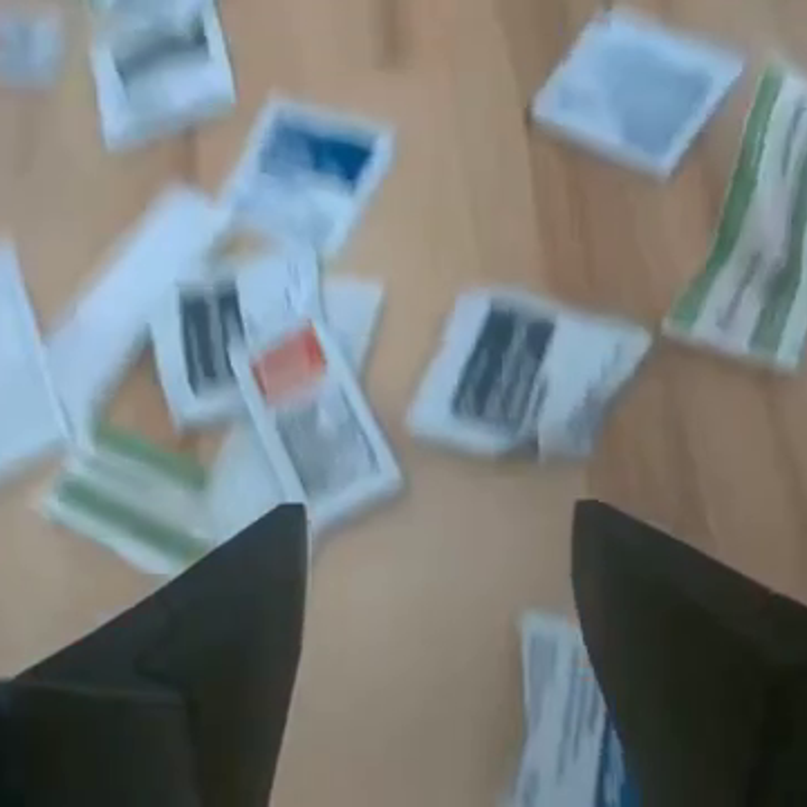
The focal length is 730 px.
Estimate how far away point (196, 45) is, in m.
0.27
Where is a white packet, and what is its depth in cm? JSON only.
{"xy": [635, 90], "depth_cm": 22.5}
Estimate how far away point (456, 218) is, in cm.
22.5
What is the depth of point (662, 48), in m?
0.23
